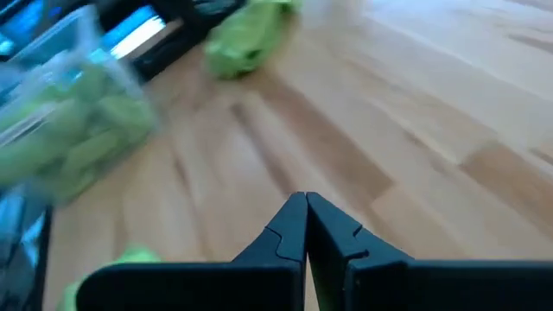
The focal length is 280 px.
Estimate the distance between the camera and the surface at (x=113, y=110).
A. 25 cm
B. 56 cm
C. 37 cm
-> C
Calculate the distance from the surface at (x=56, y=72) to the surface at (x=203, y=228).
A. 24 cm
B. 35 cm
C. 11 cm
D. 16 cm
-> A
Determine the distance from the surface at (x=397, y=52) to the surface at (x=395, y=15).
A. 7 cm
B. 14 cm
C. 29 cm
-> A
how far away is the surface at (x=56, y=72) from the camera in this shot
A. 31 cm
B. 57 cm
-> A
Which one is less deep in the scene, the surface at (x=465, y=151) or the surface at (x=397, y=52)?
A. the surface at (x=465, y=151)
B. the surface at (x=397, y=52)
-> A
